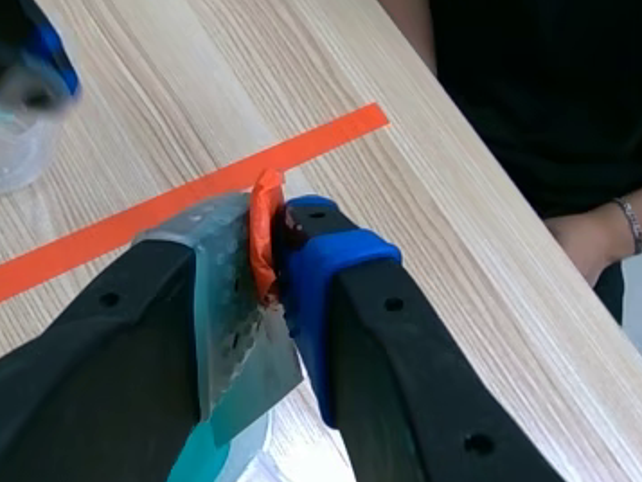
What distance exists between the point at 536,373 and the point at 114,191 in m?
0.303

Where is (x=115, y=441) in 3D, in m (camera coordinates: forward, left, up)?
(0.084, 0.024, -0.024)

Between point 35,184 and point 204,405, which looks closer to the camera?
point 204,405

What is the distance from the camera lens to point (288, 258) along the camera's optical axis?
0.387ft

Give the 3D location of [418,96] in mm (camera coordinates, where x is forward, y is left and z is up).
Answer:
(541, -75, 113)

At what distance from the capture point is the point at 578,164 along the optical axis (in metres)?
0.677

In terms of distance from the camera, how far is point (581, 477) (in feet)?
1.510

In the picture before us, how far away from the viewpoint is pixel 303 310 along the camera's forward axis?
0.363 ft

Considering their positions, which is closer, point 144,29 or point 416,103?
point 144,29

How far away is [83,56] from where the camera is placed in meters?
0.464

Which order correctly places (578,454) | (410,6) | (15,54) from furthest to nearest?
1. (410,6)
2. (578,454)
3. (15,54)

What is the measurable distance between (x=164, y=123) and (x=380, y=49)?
0.186 metres

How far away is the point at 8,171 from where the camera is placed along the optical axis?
385mm

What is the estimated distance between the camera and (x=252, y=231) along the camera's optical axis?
4.79 inches

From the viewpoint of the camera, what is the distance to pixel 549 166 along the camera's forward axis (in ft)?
2.230

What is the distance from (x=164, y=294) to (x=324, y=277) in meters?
0.022

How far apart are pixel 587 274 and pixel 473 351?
0.276m

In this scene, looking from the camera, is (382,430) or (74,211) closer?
(382,430)

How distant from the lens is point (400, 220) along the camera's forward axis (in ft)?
1.618

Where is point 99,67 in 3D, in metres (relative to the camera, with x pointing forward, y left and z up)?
(0.465, 0.147, 0.115)

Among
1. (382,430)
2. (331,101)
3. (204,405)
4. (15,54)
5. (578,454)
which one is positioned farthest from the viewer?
(331,101)

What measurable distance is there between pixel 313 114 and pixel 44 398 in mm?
447

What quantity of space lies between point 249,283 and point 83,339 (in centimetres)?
4.7
